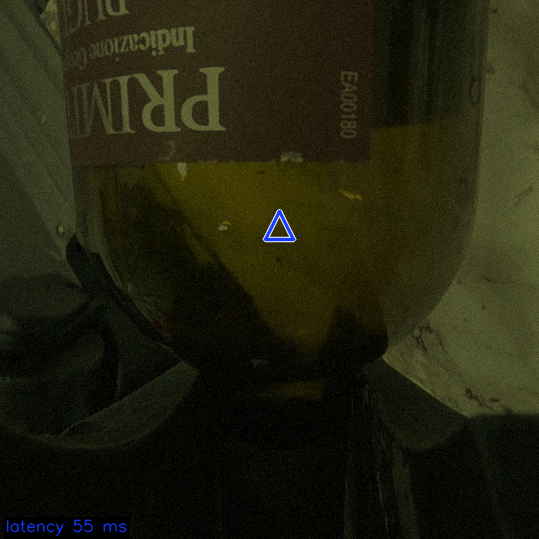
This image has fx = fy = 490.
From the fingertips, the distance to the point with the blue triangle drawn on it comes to 8.2cm.
